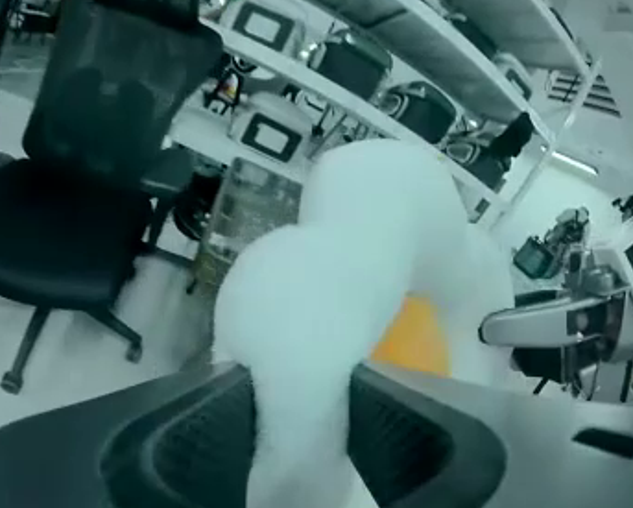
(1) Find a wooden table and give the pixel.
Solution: Not in this picture
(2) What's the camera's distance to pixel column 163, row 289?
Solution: Approx. 1073 mm
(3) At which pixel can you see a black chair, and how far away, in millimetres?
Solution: column 82, row 178, 643 mm
